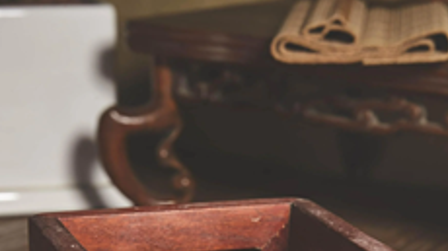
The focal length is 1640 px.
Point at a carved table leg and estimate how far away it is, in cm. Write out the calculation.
Position in the image: (145, 123)
Opposite edges: (145, 205), (156, 67)
Apparent span = sqrt((156 - 145)**2 + (205 - 67)**2) = 138 px
Real span ~ 8.9 cm
Depth = focal length * real span / apparent span = 1640 * 8.9 / 138 = 105.8 cm
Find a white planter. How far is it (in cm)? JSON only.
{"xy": [12, 107], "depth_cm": 108.2}
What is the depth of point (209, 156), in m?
1.273
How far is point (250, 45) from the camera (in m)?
0.980
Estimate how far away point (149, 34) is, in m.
1.026
